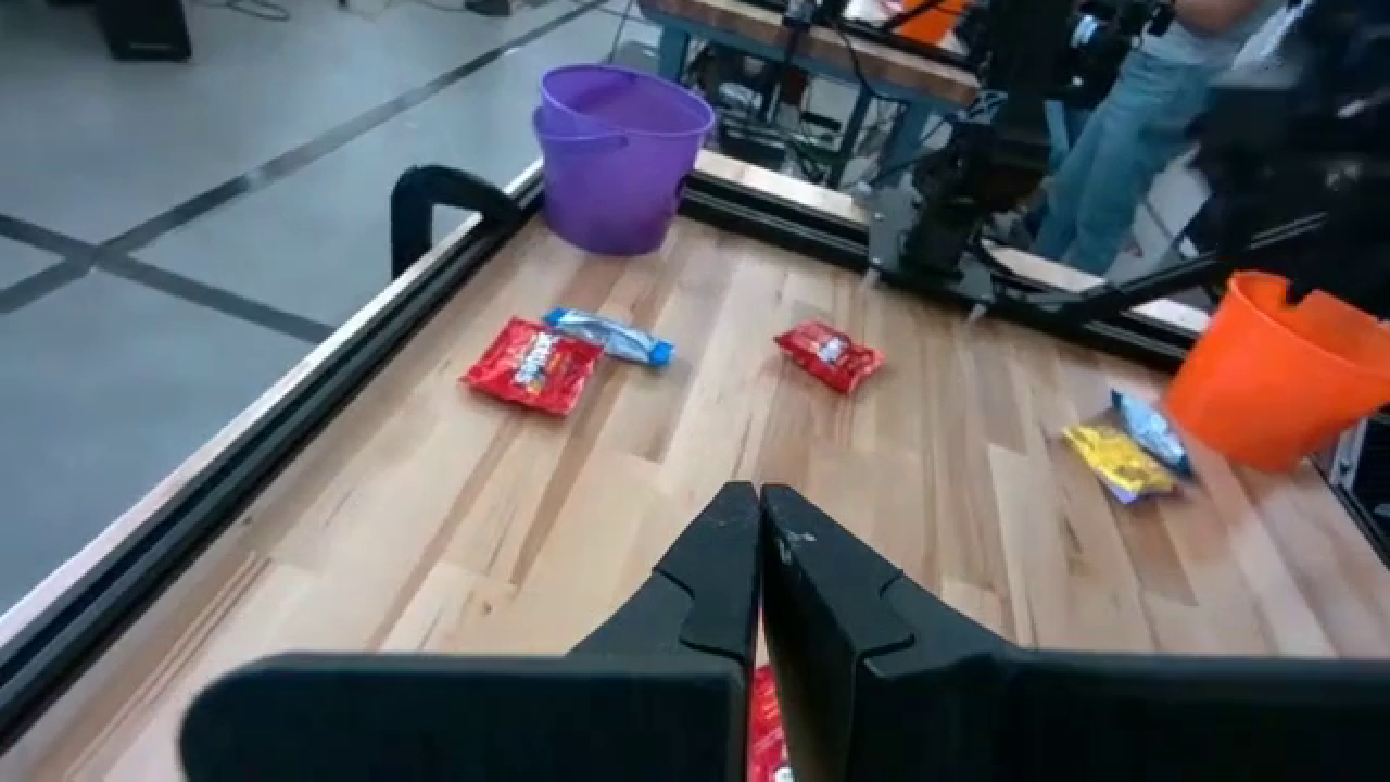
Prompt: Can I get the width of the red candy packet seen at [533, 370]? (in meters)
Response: Close to 0.070 m.

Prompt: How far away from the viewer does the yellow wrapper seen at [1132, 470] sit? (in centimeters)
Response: I'd say 52.8 cm.

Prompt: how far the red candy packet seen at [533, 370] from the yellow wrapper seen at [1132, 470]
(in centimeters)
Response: approx 44.7 cm

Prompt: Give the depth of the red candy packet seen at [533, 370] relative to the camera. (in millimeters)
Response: I'd estimate 453 mm.

